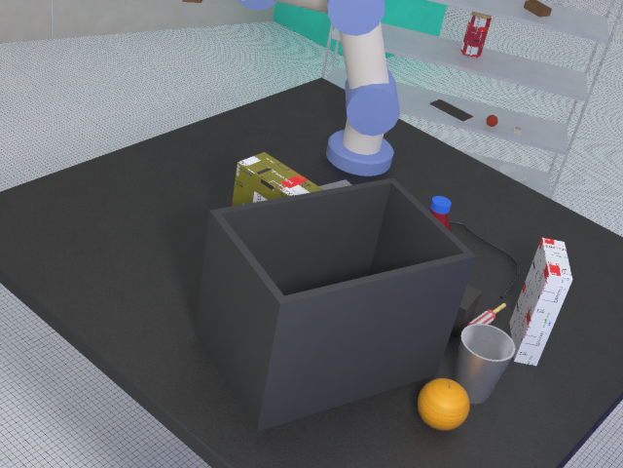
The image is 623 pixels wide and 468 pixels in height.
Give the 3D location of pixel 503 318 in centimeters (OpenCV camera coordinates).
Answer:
(31.3, 13.7, 145.0)

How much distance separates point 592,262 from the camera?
1.626 meters

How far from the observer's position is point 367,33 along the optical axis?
5.254 feet

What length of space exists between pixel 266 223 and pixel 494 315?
0.431 metres

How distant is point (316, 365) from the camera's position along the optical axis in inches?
45.24

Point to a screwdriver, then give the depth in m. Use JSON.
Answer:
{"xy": [487, 316], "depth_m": 1.414}

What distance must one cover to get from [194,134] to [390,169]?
1.308 ft

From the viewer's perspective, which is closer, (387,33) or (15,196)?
(15,196)

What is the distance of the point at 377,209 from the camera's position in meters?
1.326

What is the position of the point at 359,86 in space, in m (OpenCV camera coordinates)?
(0.090, -0.275, 1.663)

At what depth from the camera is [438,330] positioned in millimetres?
1246

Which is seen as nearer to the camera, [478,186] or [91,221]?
[91,221]

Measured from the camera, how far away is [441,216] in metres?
1.361

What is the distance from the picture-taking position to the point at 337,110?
6.415ft

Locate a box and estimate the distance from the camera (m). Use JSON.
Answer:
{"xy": [540, 300], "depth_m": 1.295}

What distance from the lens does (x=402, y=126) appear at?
194.5 cm

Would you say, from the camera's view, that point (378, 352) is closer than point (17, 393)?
Yes

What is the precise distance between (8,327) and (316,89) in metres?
0.942

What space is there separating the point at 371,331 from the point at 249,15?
9.746 feet
